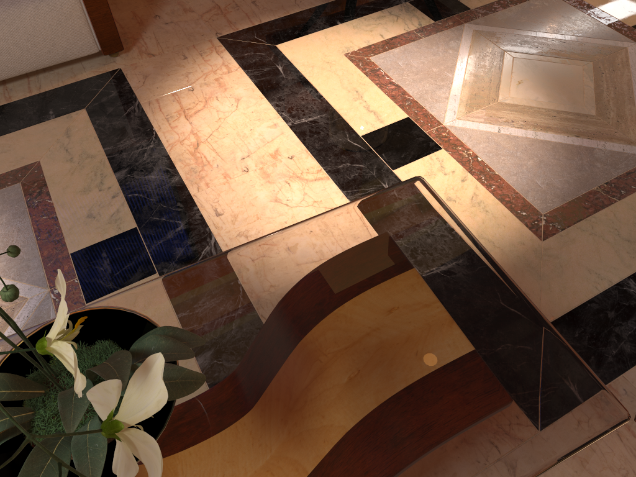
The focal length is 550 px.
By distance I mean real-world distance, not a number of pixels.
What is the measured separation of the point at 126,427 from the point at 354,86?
2.09m

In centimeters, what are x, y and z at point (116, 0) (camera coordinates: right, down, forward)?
(-114, -122, 311)

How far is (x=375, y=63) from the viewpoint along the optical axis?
8.64ft

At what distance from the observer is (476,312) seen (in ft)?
3.86

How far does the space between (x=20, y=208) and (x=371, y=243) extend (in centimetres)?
148

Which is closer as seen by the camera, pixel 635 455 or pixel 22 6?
pixel 635 455

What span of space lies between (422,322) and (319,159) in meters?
1.16

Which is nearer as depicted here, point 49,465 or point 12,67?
point 49,465

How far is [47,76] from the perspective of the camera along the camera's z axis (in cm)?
265

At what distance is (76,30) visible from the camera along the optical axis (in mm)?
2534

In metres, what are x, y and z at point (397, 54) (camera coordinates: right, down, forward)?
(0.38, -0.78, 2.67)

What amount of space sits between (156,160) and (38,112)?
0.68 meters

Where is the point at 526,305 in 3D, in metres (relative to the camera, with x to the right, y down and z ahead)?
(0.45, 0.19, 1.18)

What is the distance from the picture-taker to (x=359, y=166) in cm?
217

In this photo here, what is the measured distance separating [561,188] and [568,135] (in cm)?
32

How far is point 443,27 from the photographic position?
2.82 m

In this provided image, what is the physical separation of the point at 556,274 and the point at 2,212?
2.01 meters

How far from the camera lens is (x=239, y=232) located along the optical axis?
198 cm

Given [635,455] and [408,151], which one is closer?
[635,455]

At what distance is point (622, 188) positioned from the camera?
2.05m

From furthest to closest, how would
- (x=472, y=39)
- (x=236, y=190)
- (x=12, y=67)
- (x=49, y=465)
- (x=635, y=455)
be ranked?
(x=472, y=39), (x=12, y=67), (x=236, y=190), (x=635, y=455), (x=49, y=465)

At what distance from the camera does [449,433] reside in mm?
1014

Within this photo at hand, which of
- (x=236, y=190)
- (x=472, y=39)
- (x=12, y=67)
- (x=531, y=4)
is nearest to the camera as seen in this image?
(x=236, y=190)
